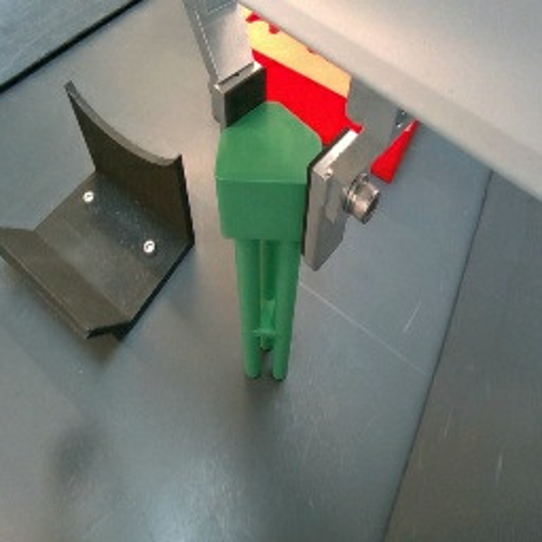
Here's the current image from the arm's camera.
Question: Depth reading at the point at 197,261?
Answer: 286 millimeters

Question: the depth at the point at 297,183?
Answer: 130 millimeters

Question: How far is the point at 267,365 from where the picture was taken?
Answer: 248 millimeters

